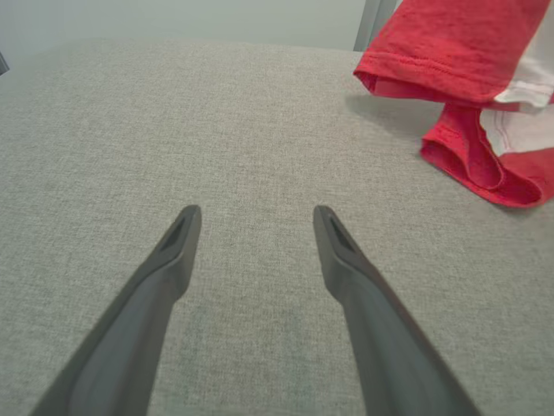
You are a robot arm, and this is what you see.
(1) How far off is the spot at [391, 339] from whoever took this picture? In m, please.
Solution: 0.07 m
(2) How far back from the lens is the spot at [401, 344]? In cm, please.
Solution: 7 cm
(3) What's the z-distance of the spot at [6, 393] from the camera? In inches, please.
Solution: 4 in
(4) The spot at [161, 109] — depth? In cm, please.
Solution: 23 cm
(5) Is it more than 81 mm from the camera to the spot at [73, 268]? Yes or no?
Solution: yes
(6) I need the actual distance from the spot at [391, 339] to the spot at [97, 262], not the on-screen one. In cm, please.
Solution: 14 cm
